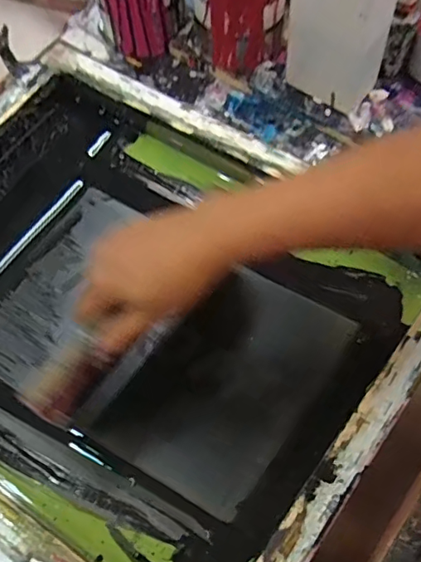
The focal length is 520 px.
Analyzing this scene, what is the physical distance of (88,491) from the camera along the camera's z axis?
0.443 metres

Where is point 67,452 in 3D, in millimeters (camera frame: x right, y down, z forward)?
(-132, 162, 469)

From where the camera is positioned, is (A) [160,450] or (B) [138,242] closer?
(B) [138,242]

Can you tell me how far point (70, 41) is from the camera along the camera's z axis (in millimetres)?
779

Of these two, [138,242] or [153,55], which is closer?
[138,242]

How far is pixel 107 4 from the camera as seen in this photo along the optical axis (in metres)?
0.700

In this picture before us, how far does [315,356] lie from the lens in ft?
1.623

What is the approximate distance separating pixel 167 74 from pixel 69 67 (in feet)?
0.404

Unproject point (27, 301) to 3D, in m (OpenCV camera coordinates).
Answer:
(-0.190, 0.028, 0.563)

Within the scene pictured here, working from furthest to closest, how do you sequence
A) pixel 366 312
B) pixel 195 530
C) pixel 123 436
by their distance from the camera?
pixel 366 312
pixel 123 436
pixel 195 530

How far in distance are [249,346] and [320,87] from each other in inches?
13.11

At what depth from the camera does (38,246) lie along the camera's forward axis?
1.960 ft

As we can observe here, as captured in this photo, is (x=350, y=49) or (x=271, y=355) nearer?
(x=271, y=355)

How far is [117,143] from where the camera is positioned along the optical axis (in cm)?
65.9

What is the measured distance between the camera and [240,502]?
421 mm

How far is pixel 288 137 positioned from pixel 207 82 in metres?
0.134

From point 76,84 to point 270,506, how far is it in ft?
1.734

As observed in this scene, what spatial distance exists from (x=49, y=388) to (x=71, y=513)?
0.128 m

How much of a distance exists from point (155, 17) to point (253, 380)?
1.538ft

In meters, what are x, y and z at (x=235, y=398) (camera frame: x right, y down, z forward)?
(0.024, 0.112, 0.474)

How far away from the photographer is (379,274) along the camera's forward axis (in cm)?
53.0

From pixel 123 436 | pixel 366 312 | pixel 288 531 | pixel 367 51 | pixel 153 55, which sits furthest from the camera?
pixel 153 55

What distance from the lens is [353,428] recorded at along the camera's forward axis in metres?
0.410
